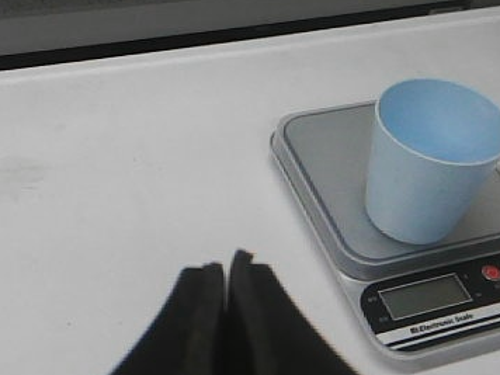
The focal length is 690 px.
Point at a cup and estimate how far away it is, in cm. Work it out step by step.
Pixel: (440, 141)
Edge pixels: (375, 225), (467, 87)
Apparent size = sqrt((467 - 375)**2 + (225 - 87)**2) = 166 px
Real size ~ 10.1 cm
Depth = focal length * real size / apparent size = 690 * 10.1 / 166 = 42.0 cm
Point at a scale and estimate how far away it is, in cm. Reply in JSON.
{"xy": [493, 281], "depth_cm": 43.6}
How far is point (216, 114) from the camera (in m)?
0.575
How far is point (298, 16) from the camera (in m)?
0.670
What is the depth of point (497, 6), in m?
0.738
